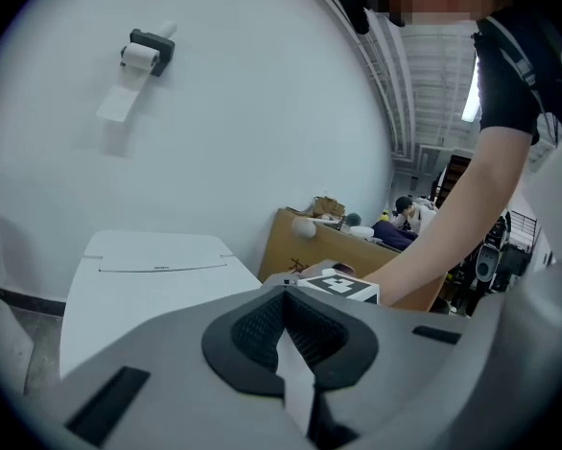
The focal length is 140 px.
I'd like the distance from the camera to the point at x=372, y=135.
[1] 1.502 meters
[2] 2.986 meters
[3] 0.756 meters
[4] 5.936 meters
[1] 1.502 meters
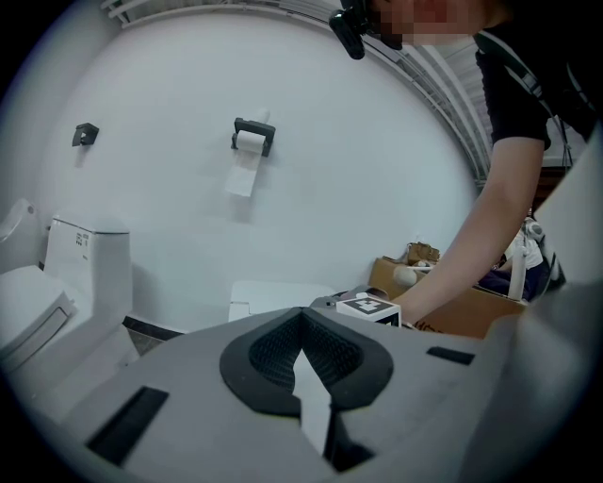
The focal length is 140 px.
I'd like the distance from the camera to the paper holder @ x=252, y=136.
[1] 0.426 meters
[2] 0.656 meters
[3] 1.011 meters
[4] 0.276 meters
[1] 0.426 meters
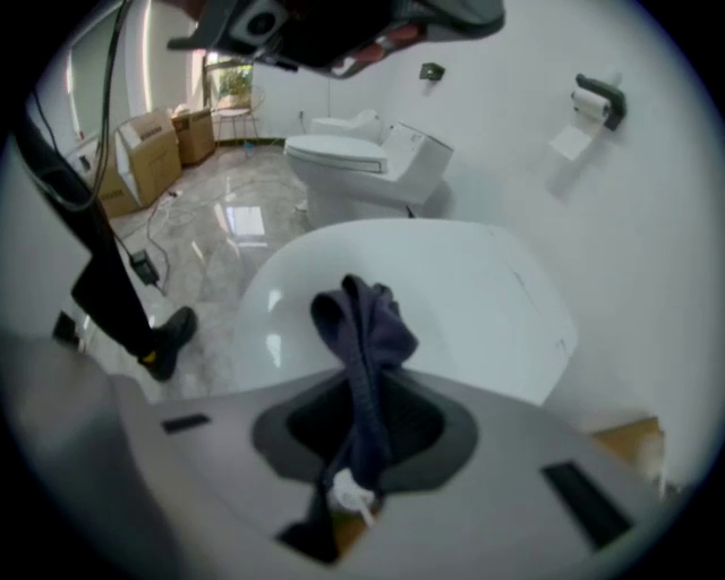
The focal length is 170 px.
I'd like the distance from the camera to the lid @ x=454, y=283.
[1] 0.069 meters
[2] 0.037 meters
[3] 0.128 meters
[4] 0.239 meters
[4] 0.239 meters
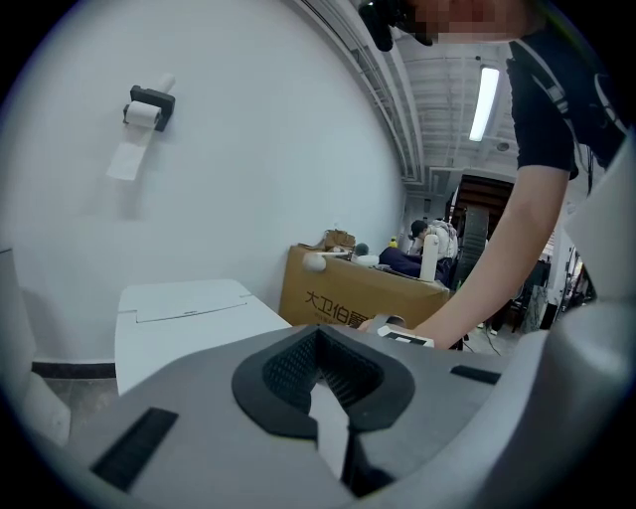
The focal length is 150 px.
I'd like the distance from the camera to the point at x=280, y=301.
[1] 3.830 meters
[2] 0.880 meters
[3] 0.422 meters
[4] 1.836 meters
[2] 0.880 meters
